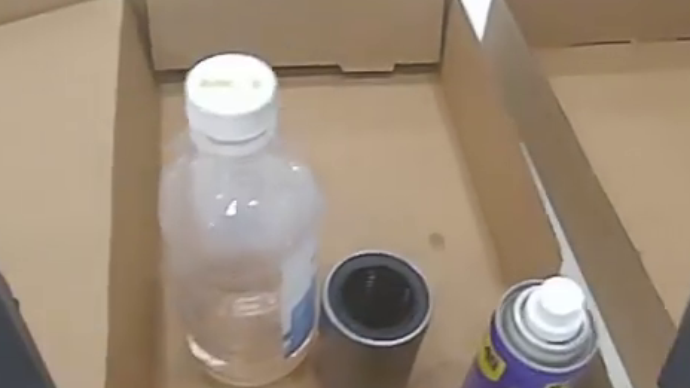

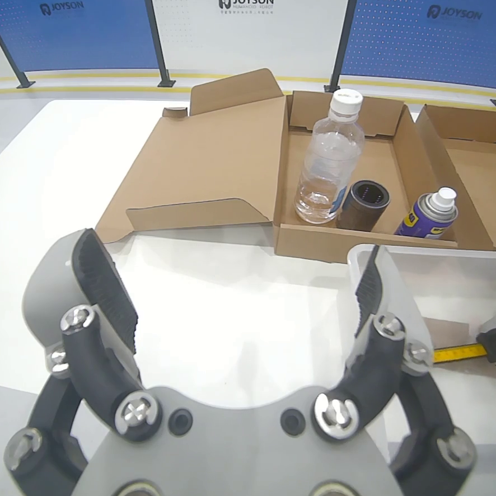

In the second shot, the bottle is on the right.
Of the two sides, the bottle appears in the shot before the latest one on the left.
